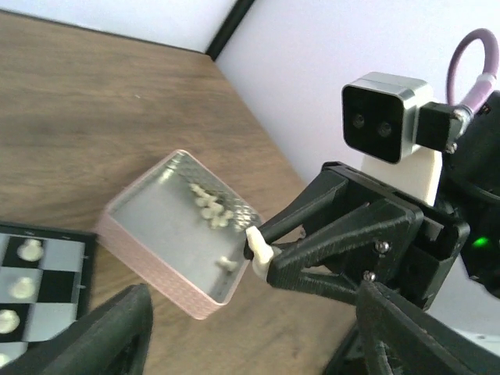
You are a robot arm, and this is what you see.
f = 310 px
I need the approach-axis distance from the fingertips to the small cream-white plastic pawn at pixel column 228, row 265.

10.7 inches

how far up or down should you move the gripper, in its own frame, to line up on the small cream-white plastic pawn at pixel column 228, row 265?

8.0 inches down

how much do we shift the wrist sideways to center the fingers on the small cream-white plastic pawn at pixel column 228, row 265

1.4 inches to the left

